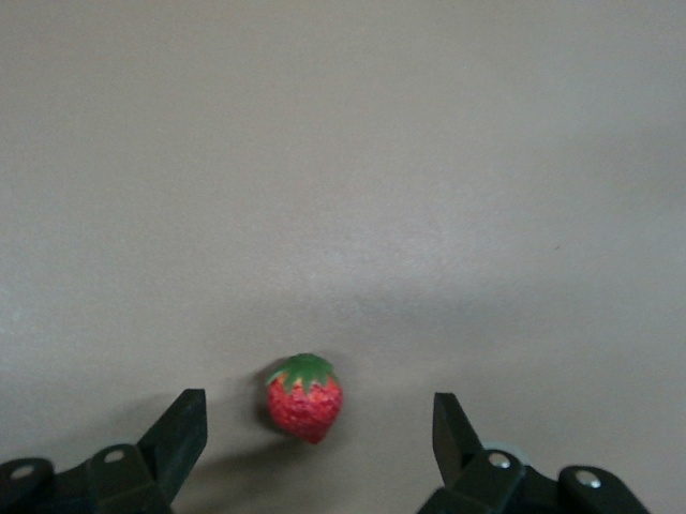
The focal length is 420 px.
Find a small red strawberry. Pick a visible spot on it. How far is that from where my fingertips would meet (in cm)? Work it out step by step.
Where the fingertips would meet: pixel (320, 418), depth: about 16.4 cm
Small red strawberry: pixel (306, 395), depth: about 16.2 cm
Forward = object depth - fingertip depth = 16.2 - 16.4 = -0.2 cm
Right of the fingertips: about -0.5 cm
Down from the fingertips: about -1.0 cm
Total distance = sqrt(forward^2 + right^2 + down^2) = sqrt((-0.2)^2 + (-0.5)^2 + (-1.0)^2) = 1.1 cm
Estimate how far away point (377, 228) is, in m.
0.21
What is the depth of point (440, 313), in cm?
21.7
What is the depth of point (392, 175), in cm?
22.1
